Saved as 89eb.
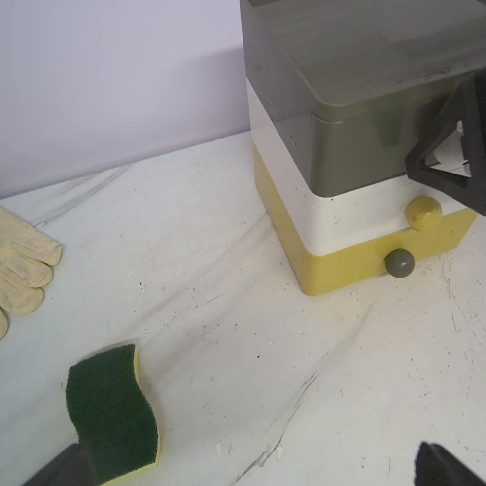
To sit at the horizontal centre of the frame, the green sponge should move right.
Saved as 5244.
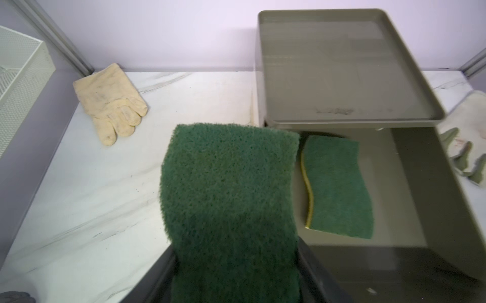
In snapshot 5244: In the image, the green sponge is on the right.
